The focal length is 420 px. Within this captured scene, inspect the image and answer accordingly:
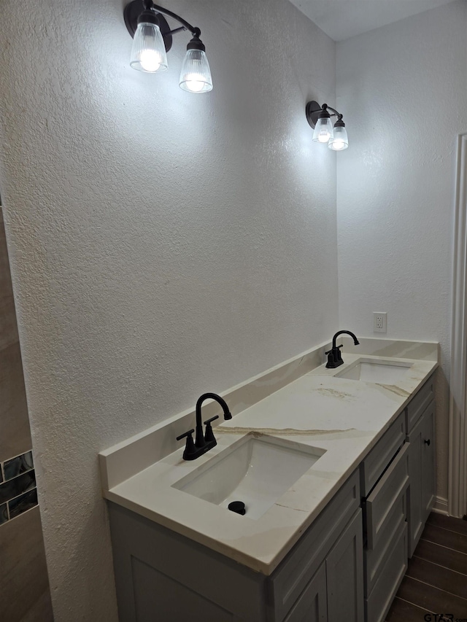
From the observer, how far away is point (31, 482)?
1012 mm

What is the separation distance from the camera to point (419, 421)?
78.3 inches

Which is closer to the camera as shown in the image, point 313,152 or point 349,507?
point 349,507

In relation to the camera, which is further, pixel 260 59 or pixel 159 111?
pixel 260 59

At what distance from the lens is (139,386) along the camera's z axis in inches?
51.3

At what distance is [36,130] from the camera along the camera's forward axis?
101 centimetres

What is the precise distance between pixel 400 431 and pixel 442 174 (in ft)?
4.34

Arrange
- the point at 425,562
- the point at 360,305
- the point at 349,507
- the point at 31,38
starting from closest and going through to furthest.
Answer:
the point at 31,38 < the point at 349,507 < the point at 425,562 < the point at 360,305

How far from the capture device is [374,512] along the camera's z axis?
145 cm

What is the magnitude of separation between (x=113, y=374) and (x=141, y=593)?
24.1 inches

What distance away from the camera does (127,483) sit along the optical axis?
1219 mm

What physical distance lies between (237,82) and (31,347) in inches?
51.2

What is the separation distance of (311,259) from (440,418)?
1.11 m

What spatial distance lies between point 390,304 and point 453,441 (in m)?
0.80

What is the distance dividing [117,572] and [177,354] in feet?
2.18

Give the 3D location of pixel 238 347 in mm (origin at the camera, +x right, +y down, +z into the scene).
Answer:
(19, 149, 1728)

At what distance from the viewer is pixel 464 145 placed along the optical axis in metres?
2.08

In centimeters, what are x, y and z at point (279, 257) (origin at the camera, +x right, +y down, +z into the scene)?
(21, -25, 198)

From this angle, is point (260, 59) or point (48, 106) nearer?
point (48, 106)

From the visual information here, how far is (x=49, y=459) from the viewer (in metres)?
1.06

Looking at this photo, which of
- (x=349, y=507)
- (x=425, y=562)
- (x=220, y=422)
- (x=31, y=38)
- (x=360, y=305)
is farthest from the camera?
(x=360, y=305)

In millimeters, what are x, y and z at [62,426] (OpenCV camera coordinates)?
(-440, 296, 1085)

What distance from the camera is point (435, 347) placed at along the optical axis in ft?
7.41
